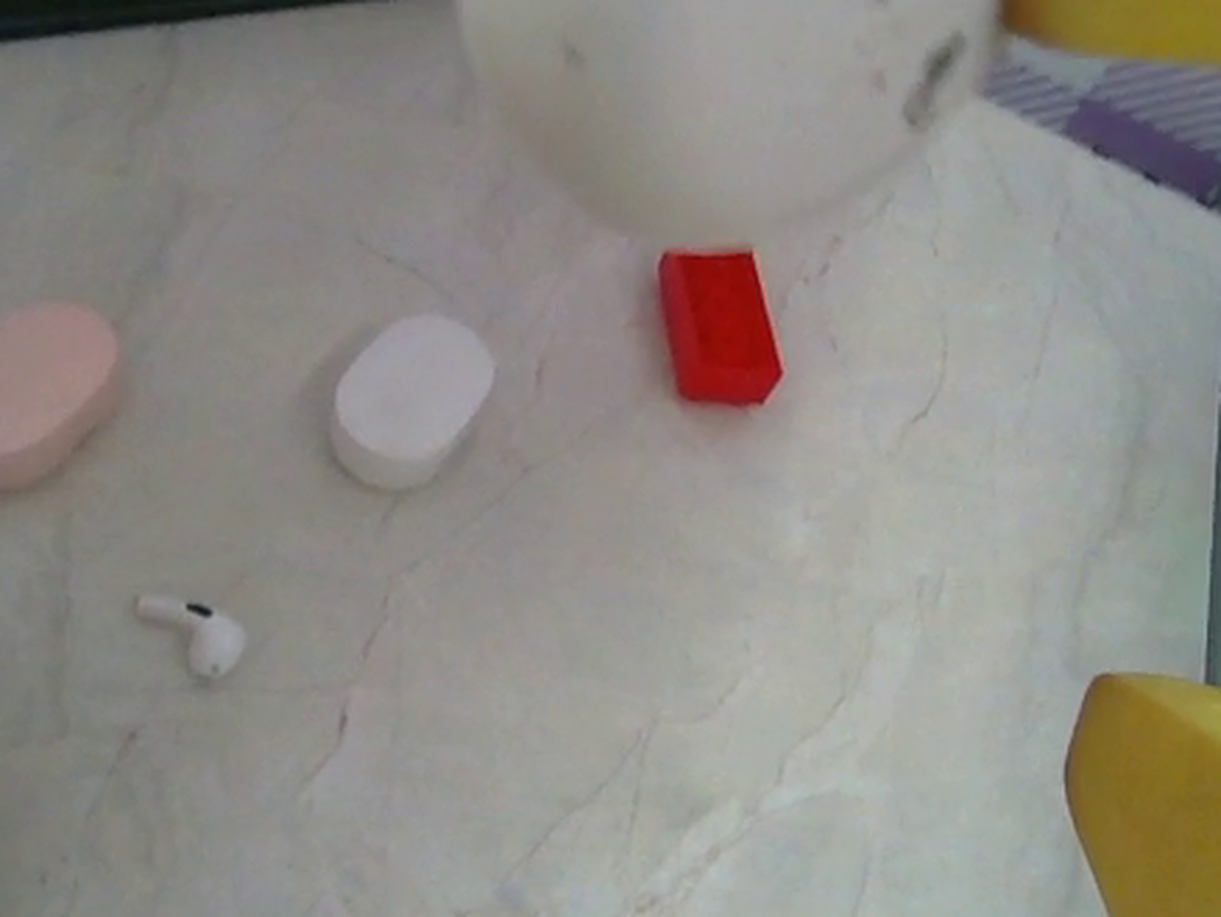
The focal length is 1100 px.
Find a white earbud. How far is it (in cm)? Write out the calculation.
Pixel: (221, 639)
Edges: (164, 597), (233, 666)
Span in pixels = sqrt((233 - 164)^2 + (666 - 597)^2) = 98 px
True span: about 2.6 cm
Distance from the camera = focal length * true span / span in pixels = 1100 * 2.6 / 98 = 29.2 cm
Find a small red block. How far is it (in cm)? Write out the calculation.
Pixel: (715, 305)
Edges: (667, 337), (772, 318)
Span in pixels = sqrt((772 - 667)^2 + (337 - 318)^2) = 107 px
True span: about 3.8 cm
Distance from the camera = focal length * true span / span in pixels = 1100 * 3.8 / 107 = 39.1 cm
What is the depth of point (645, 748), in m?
0.31
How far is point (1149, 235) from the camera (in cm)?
52.1
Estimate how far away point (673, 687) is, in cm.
32.1
